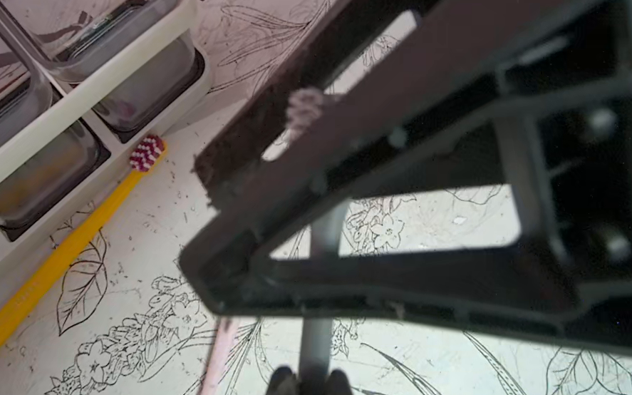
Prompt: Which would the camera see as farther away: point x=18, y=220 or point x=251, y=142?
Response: point x=18, y=220

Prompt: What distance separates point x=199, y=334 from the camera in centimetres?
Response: about 29.1cm

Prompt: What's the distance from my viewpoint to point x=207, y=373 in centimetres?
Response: about 28.5cm

